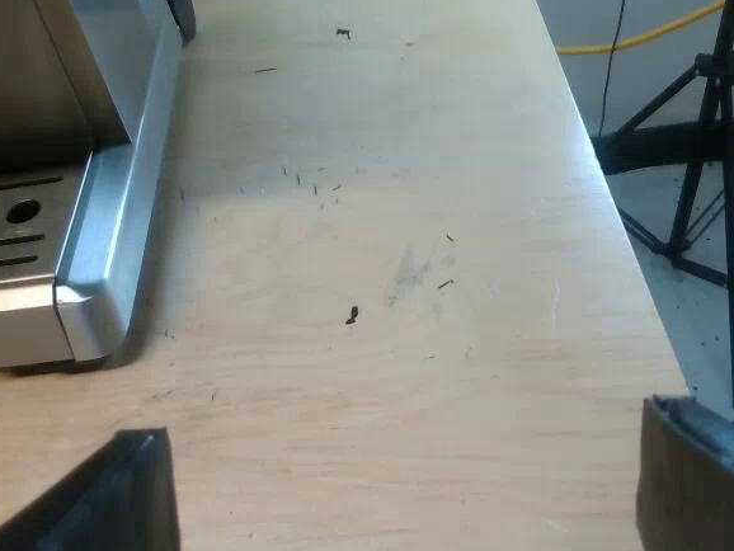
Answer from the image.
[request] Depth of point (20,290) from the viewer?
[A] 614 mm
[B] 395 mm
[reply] [B] 395 mm
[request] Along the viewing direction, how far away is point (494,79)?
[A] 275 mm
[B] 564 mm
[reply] [B] 564 mm
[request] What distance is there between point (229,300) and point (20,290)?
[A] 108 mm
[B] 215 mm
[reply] [A] 108 mm
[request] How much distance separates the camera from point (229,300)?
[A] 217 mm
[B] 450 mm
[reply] [B] 450 mm
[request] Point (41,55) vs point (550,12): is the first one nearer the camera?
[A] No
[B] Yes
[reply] [B] Yes
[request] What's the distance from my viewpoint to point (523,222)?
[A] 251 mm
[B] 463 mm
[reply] [B] 463 mm
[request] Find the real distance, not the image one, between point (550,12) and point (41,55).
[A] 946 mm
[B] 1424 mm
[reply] [A] 946 mm
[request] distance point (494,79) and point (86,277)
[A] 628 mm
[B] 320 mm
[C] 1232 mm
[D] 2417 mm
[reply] [B] 320 mm
